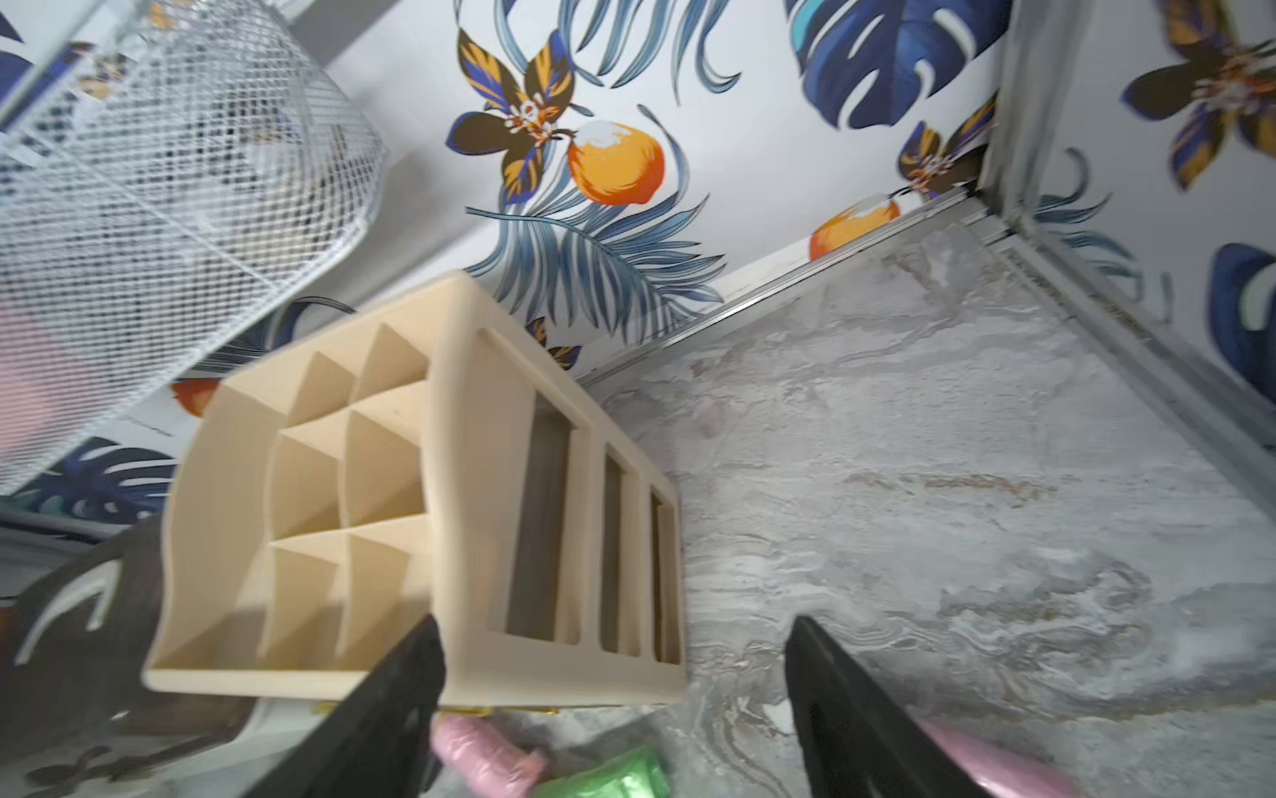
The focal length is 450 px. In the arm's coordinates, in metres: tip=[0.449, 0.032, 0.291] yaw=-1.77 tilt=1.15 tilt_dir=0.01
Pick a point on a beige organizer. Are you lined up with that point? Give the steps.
Beige organizer: pixel (379, 491)
Going straight down, the gripper lands at: (797, 715)
Error right in the image ≈ -0.137 m
Error up in the image ≈ 0.071 m
Image right, in the arm's axes = (cos(yaw), sin(yaw)) = (cos(-1.77), sin(-1.77)) = (-0.198, -0.980)
Image up, in the arm's axes = (-sin(yaw), cos(yaw)) = (0.980, -0.198)
Move = error right × image right + error up × image up = -0.137 × (-0.198, -0.980) + 0.071 × (0.980, -0.198) = (0.097, 0.120) m
Goal = tip + move = (0.449, 0.032) + (0.097, 0.120) = (0.546, 0.152) m
Length of the move = √(0.097² + 0.120²) = 0.154 m
Lined up (within 0.02 m)? 0.154 ≥ 0.02, so no
